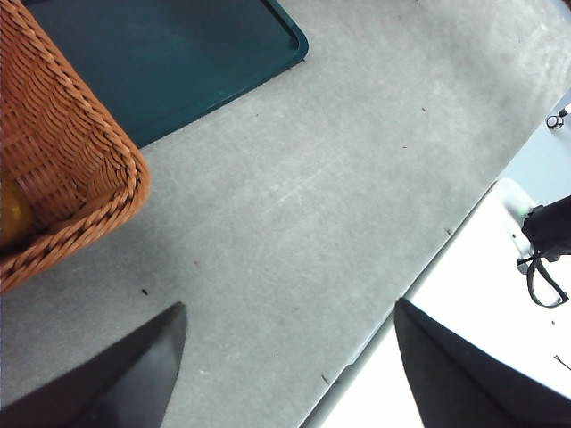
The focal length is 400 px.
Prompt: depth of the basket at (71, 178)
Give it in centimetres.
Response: Seen from the camera, the basket at (71, 178) lies at a depth of 29.2 cm.

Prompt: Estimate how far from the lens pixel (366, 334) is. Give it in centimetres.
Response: Relative to the camera, pixel (366, 334) sits at a depth of 36.1 cm.

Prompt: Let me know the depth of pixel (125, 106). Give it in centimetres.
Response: Pixel (125, 106) appears at a camera distance of 33.9 cm.

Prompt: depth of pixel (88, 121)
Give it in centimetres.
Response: Pixel (88, 121) is at a depth of 26.6 cm.

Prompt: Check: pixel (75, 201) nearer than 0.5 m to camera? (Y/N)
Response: Y.

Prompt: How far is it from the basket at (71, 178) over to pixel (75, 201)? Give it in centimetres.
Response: Taking depth into account, the basket at (71, 178) and pixel (75, 201) are 1.8 cm apart.

